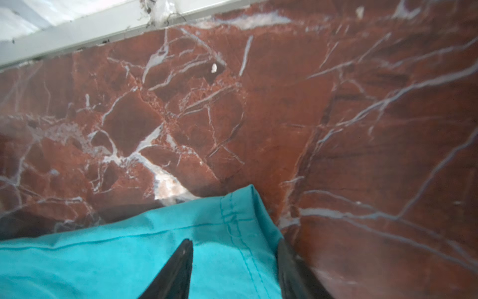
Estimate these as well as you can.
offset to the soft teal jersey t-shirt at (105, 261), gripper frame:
Left 0.094 meters, down 0.037 meters and forward 0.015 meters
